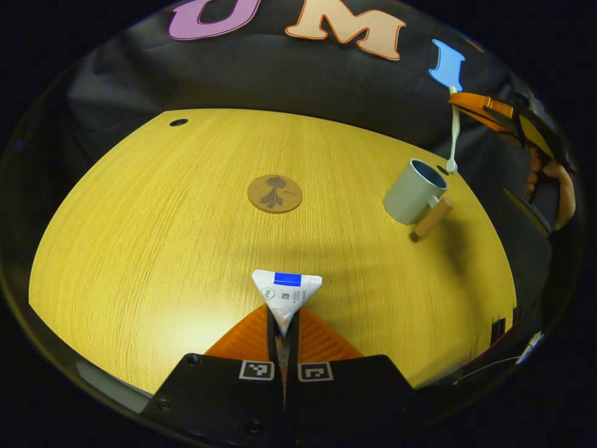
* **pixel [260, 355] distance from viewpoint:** 76 millimeters
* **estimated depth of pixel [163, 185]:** 243 millimeters
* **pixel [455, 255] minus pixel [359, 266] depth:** 45 millimeters
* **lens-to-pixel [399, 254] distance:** 238 millimeters
